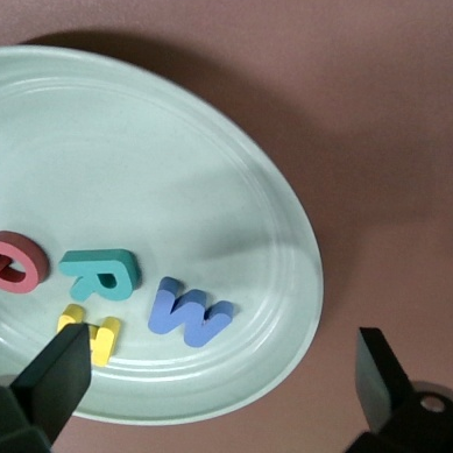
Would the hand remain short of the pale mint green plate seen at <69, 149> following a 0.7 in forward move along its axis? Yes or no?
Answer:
Yes.
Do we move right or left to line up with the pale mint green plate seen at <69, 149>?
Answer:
Left.
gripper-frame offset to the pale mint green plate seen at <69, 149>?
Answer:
2.6 in left, 2.8 in up and 1.2 in forward.
